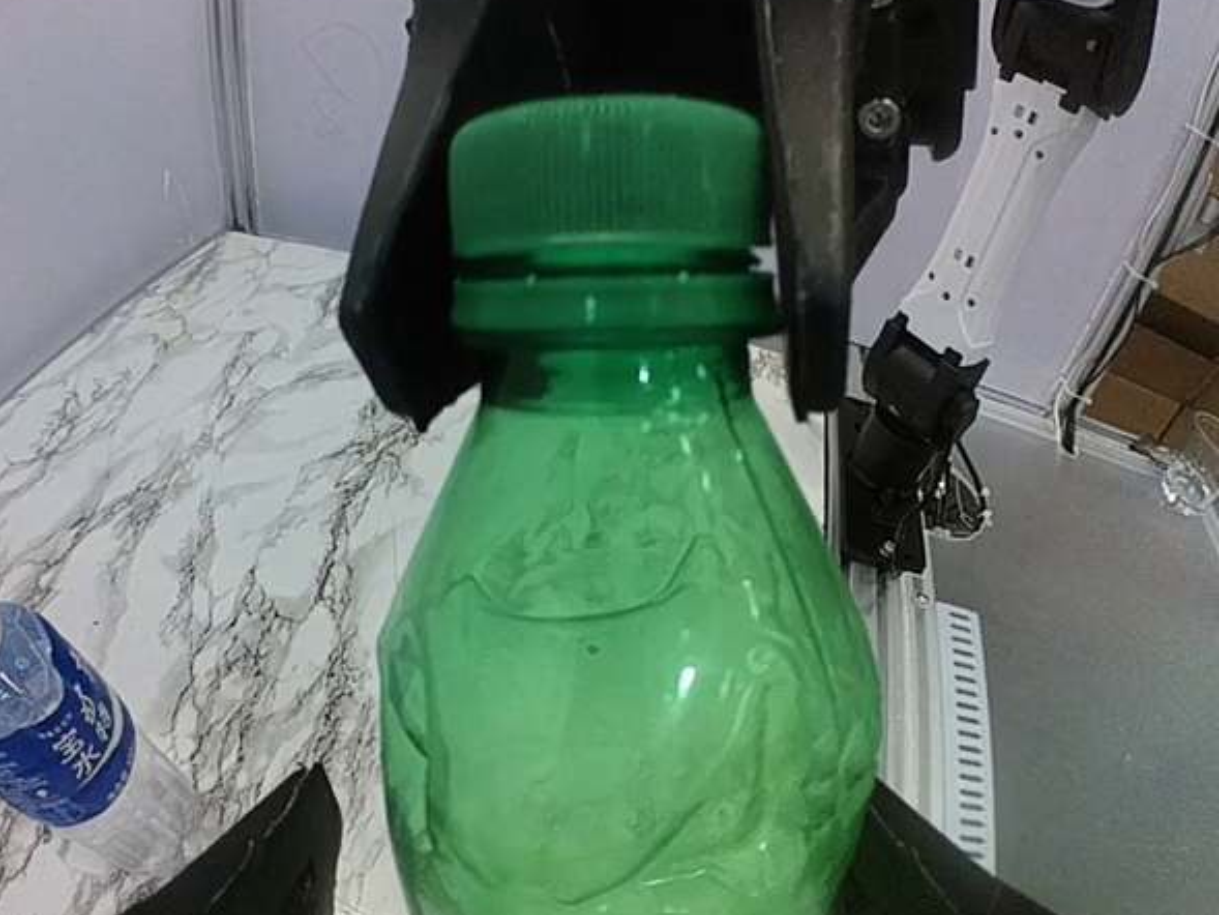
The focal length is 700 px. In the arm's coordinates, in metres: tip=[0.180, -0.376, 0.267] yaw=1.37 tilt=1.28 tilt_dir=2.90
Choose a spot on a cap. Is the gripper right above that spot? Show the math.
Cap: pixel (609, 174)
Where the gripper would land: (576, 809)
Offset right in the image ≈ -0.008 m (measured in the arm's xy plane; from this camera angle, the point appears right of the landing spot)
Offset up in the image ≈ 0.017 m
Image right, in the arm's axes = (cos(yaw), sin(yaw)) = (cos(1.37), sin(1.37)) = (0.199, 0.980)
Image up, in the arm's axes = (-sin(yaw), cos(yaw)) = (-0.980, 0.199)
Move = offset right · image right + offset up · image up = -0.008 · (0.199, 0.980) + 0.017 · (-0.980, 0.199) = (-0.018, -0.004) m
Target = tip + move = (0.180, -0.376) + (-0.018, -0.004) = (0.162, -0.380) m
Distance to move = √((-0.018)² + (-0.004)²) = 0.018 m
Lined up (within 0.02 m)? 0.018 < 0.02, so yes
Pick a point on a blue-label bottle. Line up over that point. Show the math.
Blue-label bottle: pixel (23, 717)
Where the gripper would land: (576, 809)
Offset right in the image ≈ -0.165 m
Offset up in the image ≈ 0.032 m
Image right, in the arm's axes = (cos(yaw), sin(yaw)) = (cos(1.37), sin(1.37)) = (0.199, 0.980)
Image up, in the arm's axes = (-sin(yaw), cos(yaw)) = (-0.980, 0.199)
Move = offset right · image right + offset up · image up = -0.165 · (0.199, 0.980) + 0.032 · (-0.980, 0.199) = (-0.064, -0.155) m
Target = tip + move = (0.180, -0.376) + (-0.064, -0.155) = (0.116, -0.531) m
Distance to move = √((-0.064)² + (-0.155)²) = 0.168 m
Lined up before the move (within 0.02 m)? 0.168 ≥ 0.02, so no
